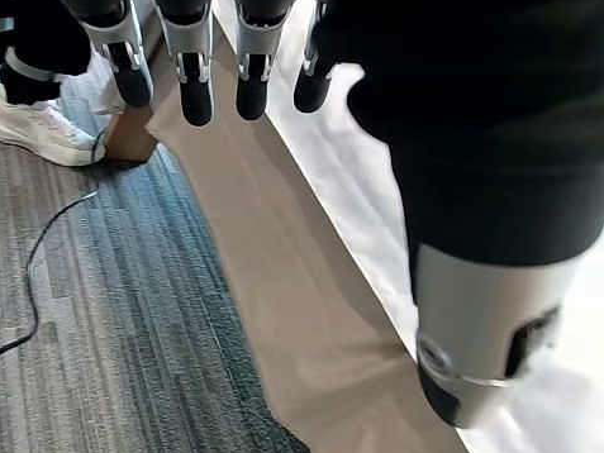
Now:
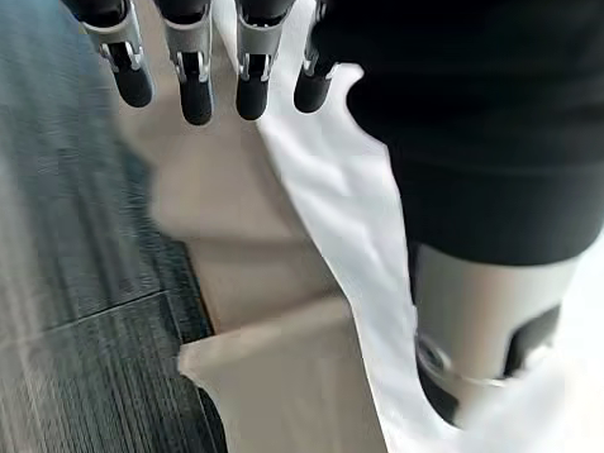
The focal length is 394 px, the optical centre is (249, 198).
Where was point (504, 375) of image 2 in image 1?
on the gripper
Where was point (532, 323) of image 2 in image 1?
on the gripper
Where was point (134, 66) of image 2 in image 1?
on the gripper
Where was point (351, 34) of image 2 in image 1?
on the gripper
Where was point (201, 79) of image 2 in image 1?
on the gripper
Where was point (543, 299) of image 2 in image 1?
on the gripper
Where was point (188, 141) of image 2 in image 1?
[362, 438]
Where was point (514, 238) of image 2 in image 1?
on the gripper
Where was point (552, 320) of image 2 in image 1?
on the gripper
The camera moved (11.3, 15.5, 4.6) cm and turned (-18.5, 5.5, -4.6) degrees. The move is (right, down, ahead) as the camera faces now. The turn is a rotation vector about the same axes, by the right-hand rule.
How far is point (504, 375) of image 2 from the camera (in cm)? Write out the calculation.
In image 1: it moves with the camera, so can't triangulate
Estimated depth ≈ 8.1 cm
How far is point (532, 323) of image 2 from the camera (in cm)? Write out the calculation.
In image 1: it moves with the camera, so can't triangulate
Estimated depth ≈ 7.3 cm
